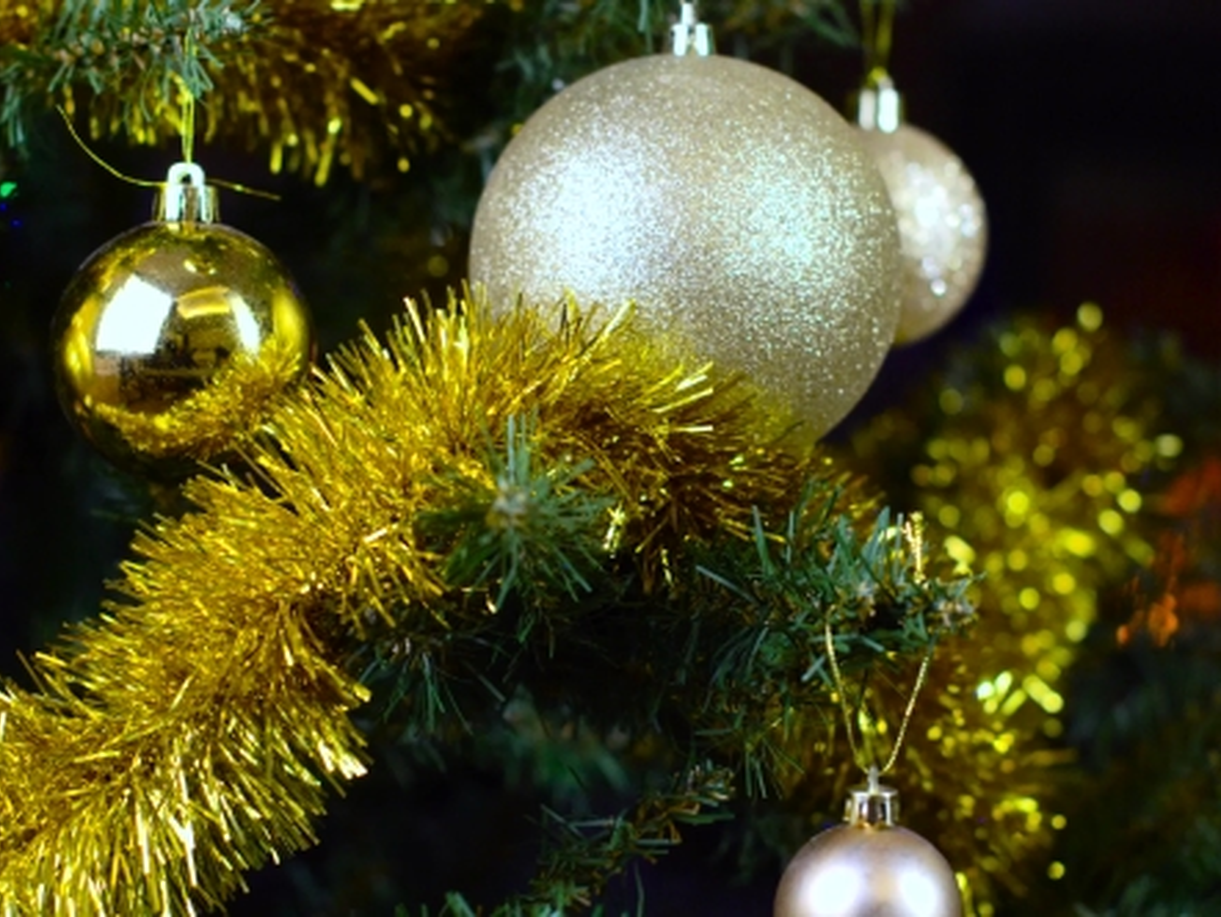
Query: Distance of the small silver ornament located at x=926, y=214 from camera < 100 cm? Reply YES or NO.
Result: YES
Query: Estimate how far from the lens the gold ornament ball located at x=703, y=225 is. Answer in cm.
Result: 53.8 cm
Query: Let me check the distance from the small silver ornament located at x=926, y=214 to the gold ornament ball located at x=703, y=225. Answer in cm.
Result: 15.9 cm
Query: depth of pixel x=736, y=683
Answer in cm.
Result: 51.4 cm
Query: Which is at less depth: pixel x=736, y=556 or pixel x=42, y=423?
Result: pixel x=736, y=556
